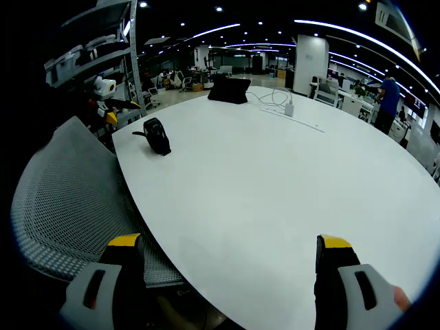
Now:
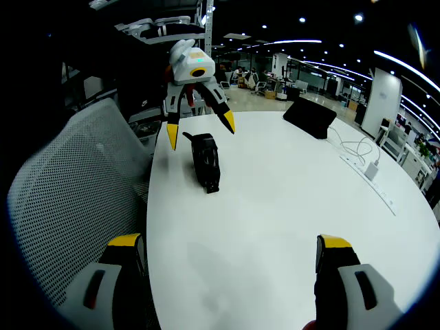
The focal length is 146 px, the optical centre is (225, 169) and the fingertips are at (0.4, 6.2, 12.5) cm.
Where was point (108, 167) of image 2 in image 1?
[89, 171]
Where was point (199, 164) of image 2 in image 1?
[152, 139]
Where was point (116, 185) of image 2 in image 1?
[98, 185]
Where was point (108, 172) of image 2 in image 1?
[90, 175]
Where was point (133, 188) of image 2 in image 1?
[112, 184]
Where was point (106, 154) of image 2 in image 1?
[84, 161]
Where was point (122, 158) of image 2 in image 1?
[96, 161]
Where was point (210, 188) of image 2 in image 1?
[164, 151]
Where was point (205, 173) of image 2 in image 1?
[159, 142]
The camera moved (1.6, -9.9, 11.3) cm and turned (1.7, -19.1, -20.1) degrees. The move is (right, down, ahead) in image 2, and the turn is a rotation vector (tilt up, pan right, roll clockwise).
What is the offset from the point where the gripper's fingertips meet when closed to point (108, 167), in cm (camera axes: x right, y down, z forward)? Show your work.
Same point in image 1: (89, 171)
Lens distortion: too large to triangulate
Estimated depth ≈ 19.7 cm
Right of the camera ≈ -20.5 cm
Down from the camera ≈ -0.3 cm
Offset = (right, down, depth) - fingertips = (-20.5, -0.3, 19.7) - (0.4, 6.2, 12.5) = (-20.9, -6.5, 7.2) cm
Between the fingers? no
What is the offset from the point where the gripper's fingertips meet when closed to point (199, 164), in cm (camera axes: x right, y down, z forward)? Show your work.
Same point in image 1: (152, 139)
Lens distortion: too large to triangulate
Estimated depth ≈ 26.9 cm
Right of the camera ≈ -4.9 cm
Down from the camera ≈ -0.8 cm
Offset = (right, down, depth) - fingertips = (-4.9, -0.8, 26.9) - (0.4, 6.2, 12.5) = (-5.3, -7.0, 14.4) cm
Between the fingers? no
